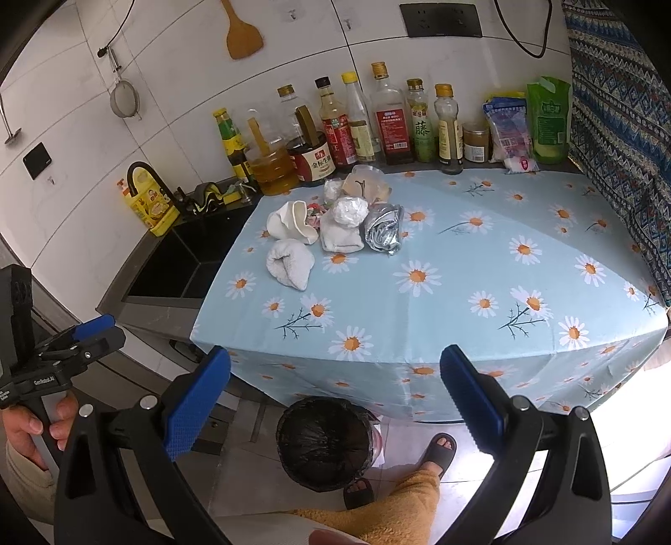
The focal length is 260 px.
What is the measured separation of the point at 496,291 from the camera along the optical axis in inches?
11.53

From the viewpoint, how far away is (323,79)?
432 mm

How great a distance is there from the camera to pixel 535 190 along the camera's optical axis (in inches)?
15.02

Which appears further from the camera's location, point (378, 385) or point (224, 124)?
point (224, 124)

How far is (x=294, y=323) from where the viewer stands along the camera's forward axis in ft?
1.180

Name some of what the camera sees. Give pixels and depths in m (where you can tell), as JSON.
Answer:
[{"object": "black bag", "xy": [325, 444], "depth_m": 0.622}, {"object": "crushed white paper cup", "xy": [293, 221], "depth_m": 0.423}, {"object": "black sink", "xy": [184, 260], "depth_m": 0.817}, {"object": "clear plastic ball", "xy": [349, 210]}, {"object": "crumpled foil bag", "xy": [384, 233], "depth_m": 0.366}, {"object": "daisy tablecloth", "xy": [440, 293], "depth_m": 0.319}]

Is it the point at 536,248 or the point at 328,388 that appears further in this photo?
the point at 328,388

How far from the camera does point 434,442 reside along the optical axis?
0.826m

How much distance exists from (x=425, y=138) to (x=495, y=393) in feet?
1.876

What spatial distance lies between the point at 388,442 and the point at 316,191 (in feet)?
3.248

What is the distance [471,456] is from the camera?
0.751 meters

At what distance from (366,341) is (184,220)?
29.66 inches

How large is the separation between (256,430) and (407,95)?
140.9 centimetres

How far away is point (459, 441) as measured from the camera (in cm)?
81.1

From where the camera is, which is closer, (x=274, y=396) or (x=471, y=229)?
(x=471, y=229)

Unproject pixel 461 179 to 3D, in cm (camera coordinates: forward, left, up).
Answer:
(46.3, -27.1, 20.8)

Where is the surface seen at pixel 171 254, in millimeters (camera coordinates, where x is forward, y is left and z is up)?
(761, 557, 81)

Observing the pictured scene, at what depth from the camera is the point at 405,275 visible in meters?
0.356
